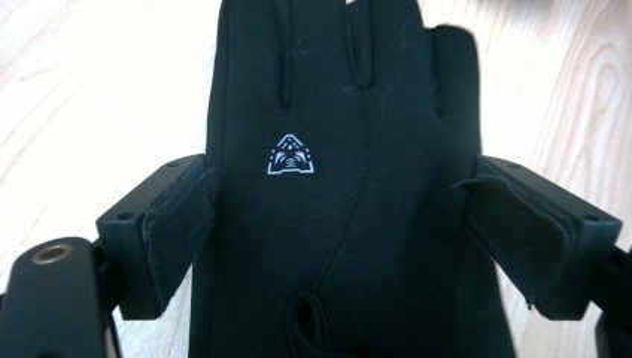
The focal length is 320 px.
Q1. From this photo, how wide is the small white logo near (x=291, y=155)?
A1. 0.5 inches

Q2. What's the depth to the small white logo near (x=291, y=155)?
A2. 4.6 inches

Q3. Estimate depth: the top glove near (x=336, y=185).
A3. 4.5 inches

